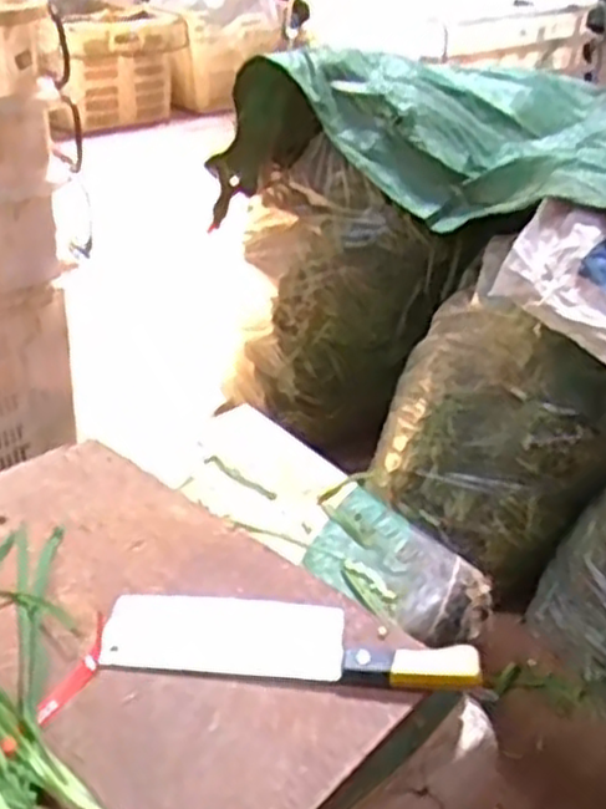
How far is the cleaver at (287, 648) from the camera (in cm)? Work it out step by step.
Edge pixels: (103, 626), (479, 656)
True size ≈ 27.7 cm
Size in pixels = √((479 − 103)² + (656 − 626)²) = 377 px
Focal length ≈ 910 px
Distance from the camera = focal length × true size / size in pixels = 910 × 27.7 / 377 = 66.9 cm
